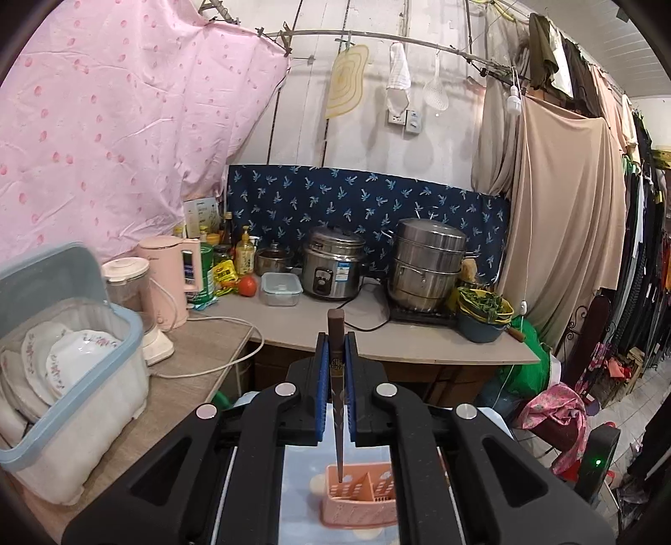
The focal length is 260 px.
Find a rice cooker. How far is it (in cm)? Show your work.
Location: (333, 268)
Opposite edges: (303, 261), (361, 267)
Size in the image = √((361 − 303)² + (267 − 261)²) = 58 px
Real size ≈ 22.7 cm
Depth = focal length × real size ÷ size in the image = 260 × 22.7 ÷ 58 = 101.8 cm
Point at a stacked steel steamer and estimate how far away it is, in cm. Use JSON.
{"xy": [427, 268], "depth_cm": 87.1}
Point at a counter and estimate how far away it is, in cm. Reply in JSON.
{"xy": [293, 323], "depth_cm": 83.3}
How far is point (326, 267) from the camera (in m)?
0.966
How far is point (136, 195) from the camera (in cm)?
56.0
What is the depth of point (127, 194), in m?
0.522
